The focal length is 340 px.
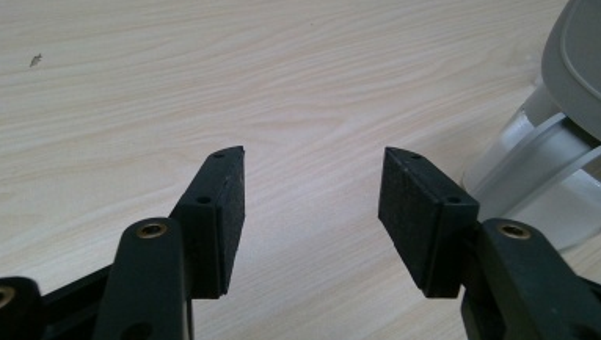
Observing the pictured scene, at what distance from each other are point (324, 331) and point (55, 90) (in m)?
0.241

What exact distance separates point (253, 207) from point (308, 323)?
71mm

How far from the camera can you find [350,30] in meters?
0.339

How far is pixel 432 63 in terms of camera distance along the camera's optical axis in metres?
0.322

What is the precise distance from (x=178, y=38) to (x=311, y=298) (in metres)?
0.243

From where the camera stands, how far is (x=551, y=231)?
179mm

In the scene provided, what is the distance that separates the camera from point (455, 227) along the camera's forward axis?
0.078m

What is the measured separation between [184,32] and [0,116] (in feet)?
0.501

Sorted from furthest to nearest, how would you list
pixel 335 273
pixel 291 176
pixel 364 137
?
pixel 364 137, pixel 291 176, pixel 335 273

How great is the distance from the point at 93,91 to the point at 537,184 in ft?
0.904

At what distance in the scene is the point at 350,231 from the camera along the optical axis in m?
0.201

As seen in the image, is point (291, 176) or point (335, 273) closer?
point (335, 273)

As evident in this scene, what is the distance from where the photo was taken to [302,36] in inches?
12.58

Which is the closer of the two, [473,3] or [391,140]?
[391,140]

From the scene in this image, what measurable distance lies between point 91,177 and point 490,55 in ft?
1.207

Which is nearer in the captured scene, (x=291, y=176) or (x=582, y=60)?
(x=582, y=60)

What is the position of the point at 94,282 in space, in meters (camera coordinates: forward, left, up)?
(0.069, 0.043, -0.024)

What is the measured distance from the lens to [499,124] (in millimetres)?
282

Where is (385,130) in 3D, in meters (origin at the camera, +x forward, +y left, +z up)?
(0.257, -0.063, 0.029)

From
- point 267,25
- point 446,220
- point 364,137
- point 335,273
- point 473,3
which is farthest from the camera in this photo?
point 473,3

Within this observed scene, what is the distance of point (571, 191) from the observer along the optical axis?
16.0cm

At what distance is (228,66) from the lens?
27.8 cm

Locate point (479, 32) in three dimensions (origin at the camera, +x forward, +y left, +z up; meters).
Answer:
(0.374, -0.194, 0.150)
